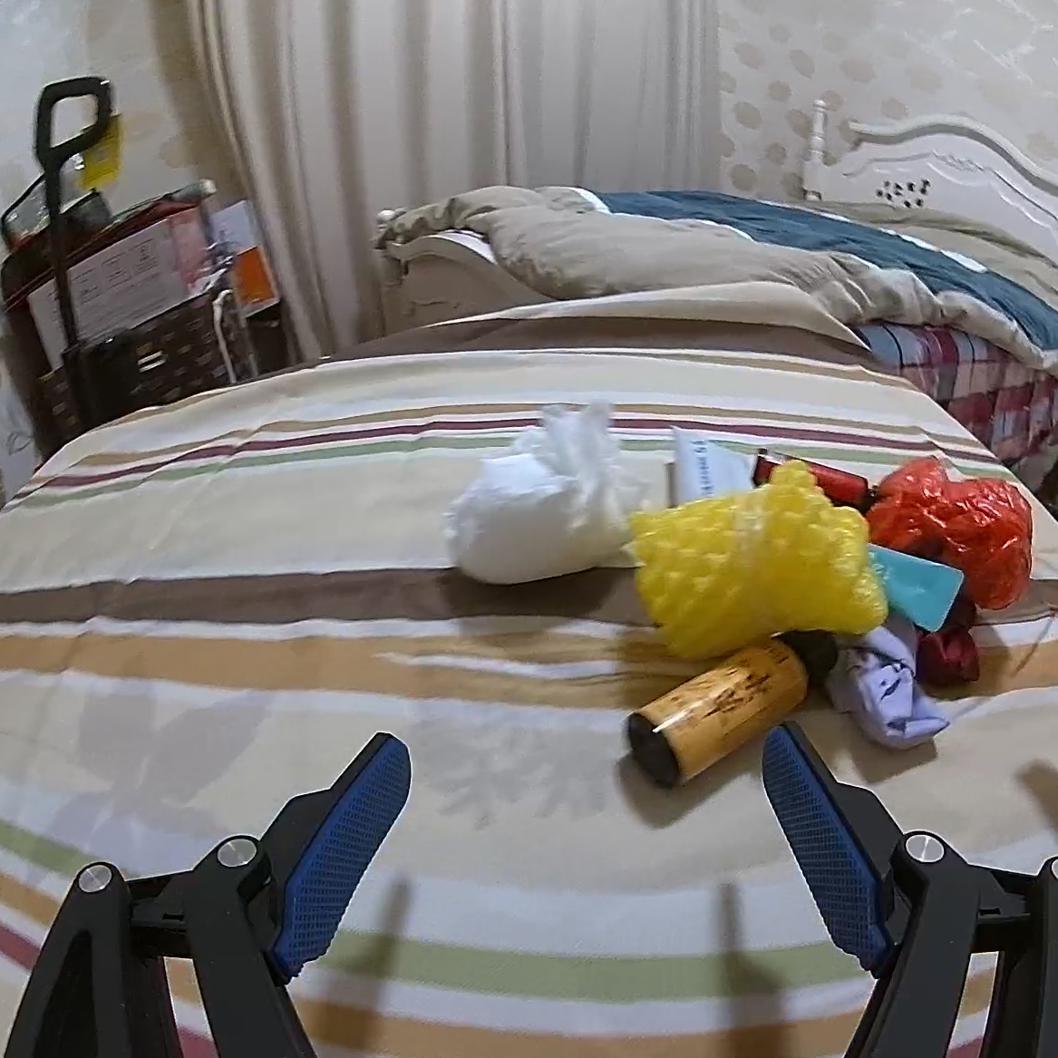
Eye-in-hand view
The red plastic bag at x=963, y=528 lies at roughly 6.3 inches from the camera.
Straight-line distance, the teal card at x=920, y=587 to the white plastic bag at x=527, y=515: 5.1 inches.
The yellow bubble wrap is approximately 1.7 inches in width.
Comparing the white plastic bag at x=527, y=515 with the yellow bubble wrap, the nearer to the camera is the yellow bubble wrap.
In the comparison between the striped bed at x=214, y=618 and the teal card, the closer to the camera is the teal card.
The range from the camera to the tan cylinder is 5.5 inches.
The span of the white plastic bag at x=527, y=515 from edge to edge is 2.7 inches.
